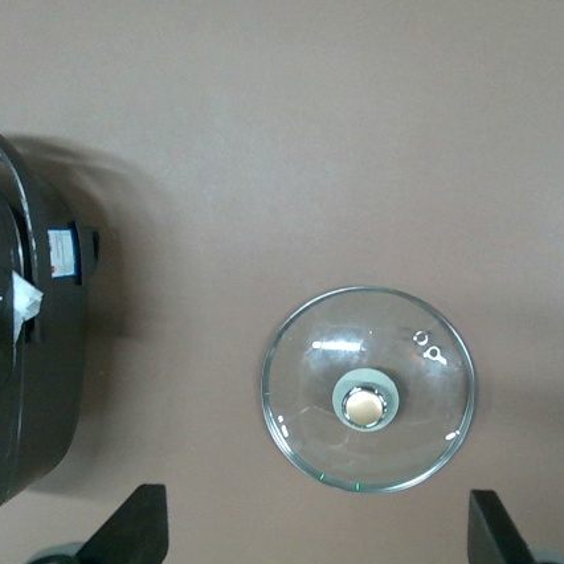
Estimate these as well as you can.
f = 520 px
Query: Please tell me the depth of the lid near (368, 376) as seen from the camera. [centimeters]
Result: I'd estimate 54.1 cm.
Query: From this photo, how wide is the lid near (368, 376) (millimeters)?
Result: I'd estimate 238 mm.
